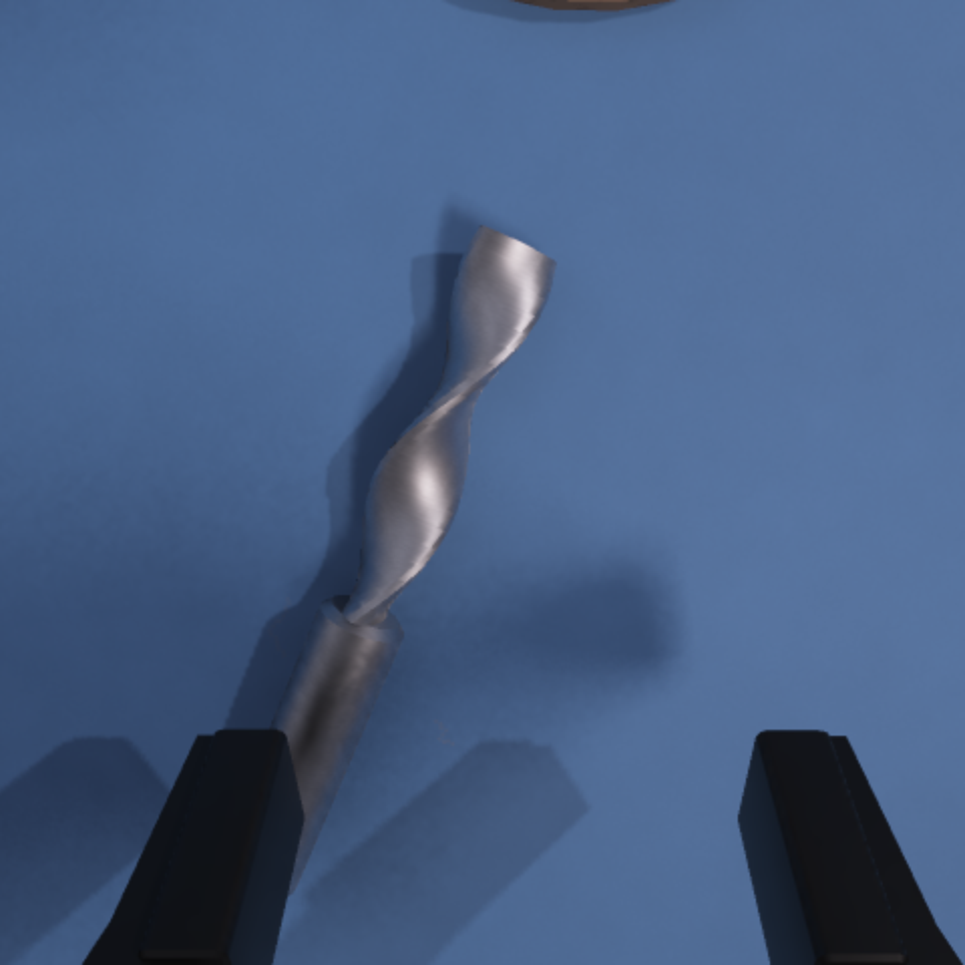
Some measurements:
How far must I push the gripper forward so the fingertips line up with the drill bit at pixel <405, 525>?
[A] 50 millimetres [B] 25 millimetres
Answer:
B
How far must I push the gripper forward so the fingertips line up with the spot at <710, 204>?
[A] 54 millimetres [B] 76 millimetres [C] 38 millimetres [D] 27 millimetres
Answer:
A
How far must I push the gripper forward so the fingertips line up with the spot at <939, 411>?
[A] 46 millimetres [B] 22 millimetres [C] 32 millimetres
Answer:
A
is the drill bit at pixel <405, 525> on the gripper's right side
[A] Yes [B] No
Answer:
B
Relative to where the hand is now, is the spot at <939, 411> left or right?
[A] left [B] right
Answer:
B
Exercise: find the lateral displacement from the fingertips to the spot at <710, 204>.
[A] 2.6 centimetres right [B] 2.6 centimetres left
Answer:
A
